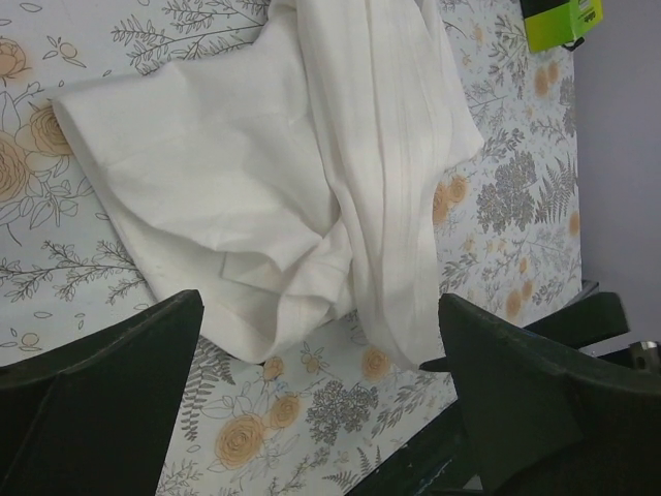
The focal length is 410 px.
need to line the fingers up with the cloth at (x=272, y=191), which way, left or right?
(1) left (2) right
(1) left

What is the remaining forward travel for the fingers to reach the cloth?
(1) 7.7 cm (2) 14.1 cm
(2) 14.1 cm

